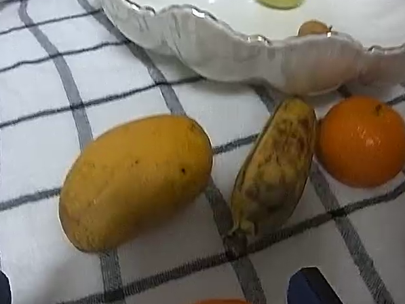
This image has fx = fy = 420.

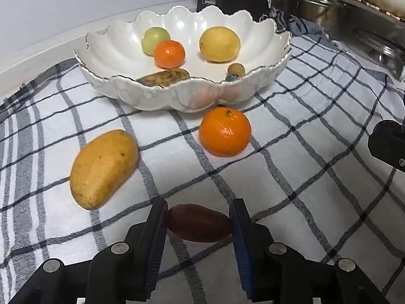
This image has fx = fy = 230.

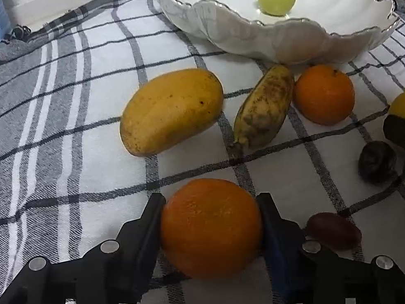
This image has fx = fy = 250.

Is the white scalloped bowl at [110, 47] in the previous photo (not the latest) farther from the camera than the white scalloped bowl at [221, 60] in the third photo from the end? Yes.
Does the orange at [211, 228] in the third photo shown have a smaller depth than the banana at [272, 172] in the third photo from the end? Yes.
